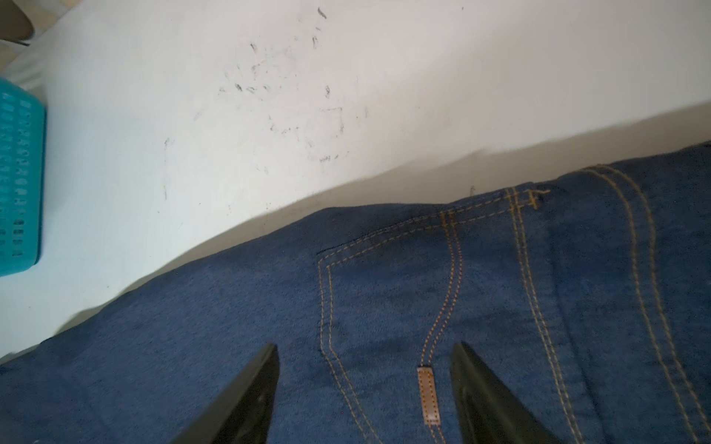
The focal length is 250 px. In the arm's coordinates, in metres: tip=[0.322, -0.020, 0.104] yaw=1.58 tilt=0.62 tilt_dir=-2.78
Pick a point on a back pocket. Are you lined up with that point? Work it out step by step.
Back pocket: at (384, 288)
Where the gripper would land if it went straight down: (386, 311)
Gap right in the image ~ -0.001 m
Gap up in the image ~ 0.014 m
Image right, in the arm's axes = (cos(yaw), sin(yaw)) = (cos(1.58), sin(1.58)) = (-0.009, 1.000)
Image up, in the arm's axes = (-sin(yaw), cos(yaw)) = (-1.000, -0.009)
Move = gap right * image right + gap up * image up = -0.001 * (-0.009, 1.000) + 0.014 * (-1.000, -0.009) = (-0.014, -0.001) m
Target = tip + move = (0.322, -0.020) + (-0.014, -0.001) = (0.308, -0.021) m
Distance to move = sqrt((-0.014)**2 + (-0.001)**2) = 0.014 m
Lined up (within 0.02 m)? 0.014 < 0.02, so yes
